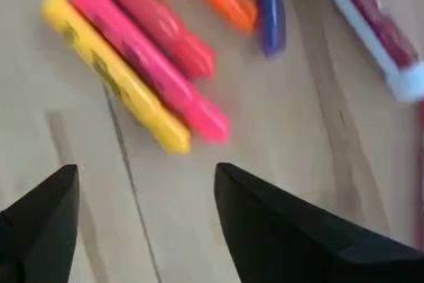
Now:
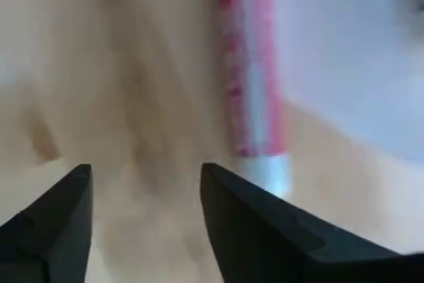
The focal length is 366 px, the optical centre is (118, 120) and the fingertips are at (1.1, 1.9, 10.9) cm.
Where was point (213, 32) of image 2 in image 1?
[418, 176]
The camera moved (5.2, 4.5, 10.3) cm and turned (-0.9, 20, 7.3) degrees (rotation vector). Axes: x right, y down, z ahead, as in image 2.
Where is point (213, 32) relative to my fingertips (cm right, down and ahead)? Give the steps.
Match in image 1: (418, 176)
Lens distortion: small
With the camera's turn undone = (418, 176) rotated by (0.9, -20, -7.3) degrees = (250, 136)
Shift in y = 136 - 32 = 104 px
Pixels from centre = 136 - 120 = 16 px
Depth = (focal length * move down - pixels from centre * move ahead) / shift = (366 * 4.5 - 16 * 10.3) / 104 = (1647 - 164.8) / 104 = 1482.2 / 104 = 14.3 cm
Right of the camera = (x - centre x) * depth / focal length = (213 - 118) * 14.3 / 366 = 3.7 cm
Down from the camera = (y - centre y) * depth / focal length = (32 - 120) * 14.3 / 366 = -3.4 cm
Offset = (right, down, depth) - fingertips = (3.7, -3.4, 14.3) - (1.1, 1.9, 10.9) = (2.6, -5.3, 3.4) cm
Is that point where the fingertips would close? no
